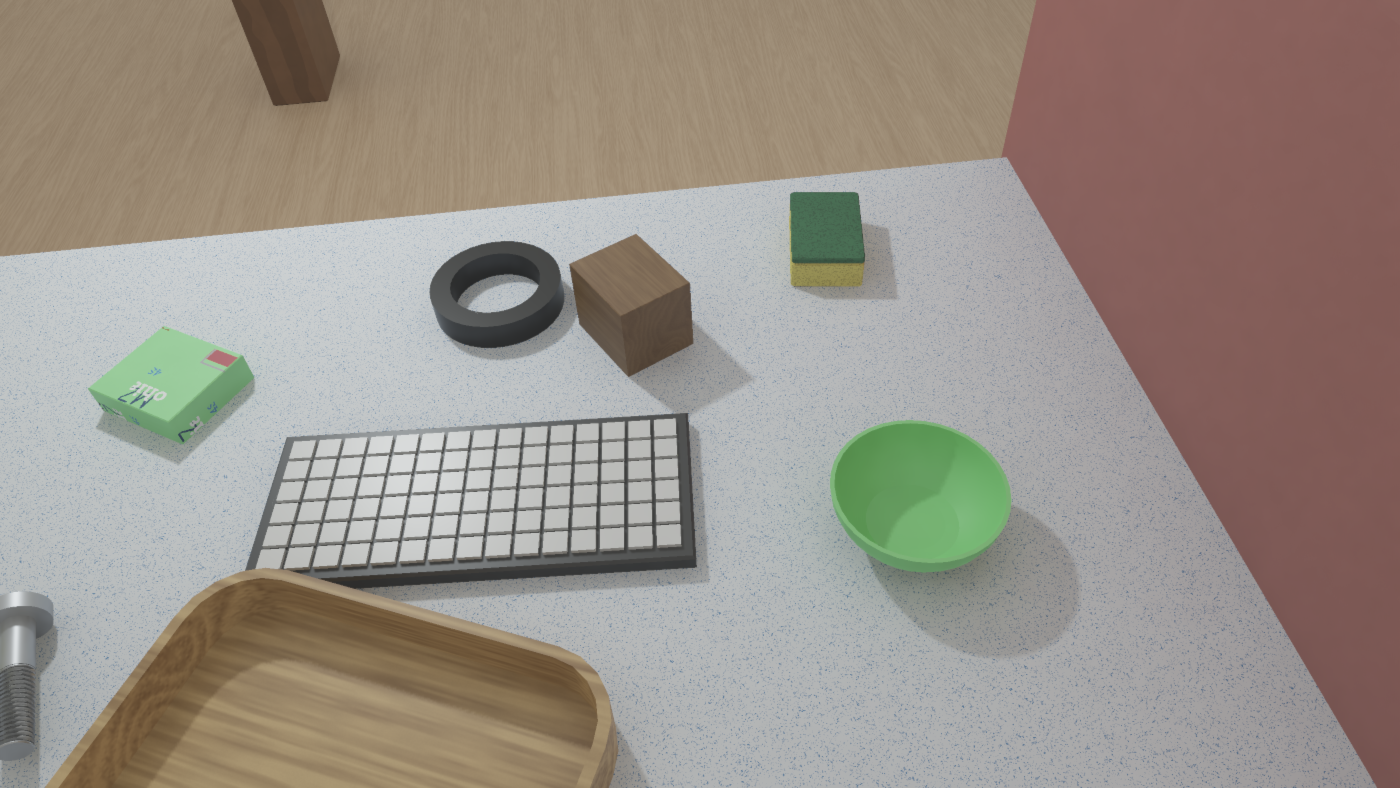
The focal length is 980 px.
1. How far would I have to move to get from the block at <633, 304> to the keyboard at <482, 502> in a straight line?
185 mm
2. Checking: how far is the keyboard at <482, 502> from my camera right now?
676 mm
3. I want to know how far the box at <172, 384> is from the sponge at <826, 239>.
536 mm
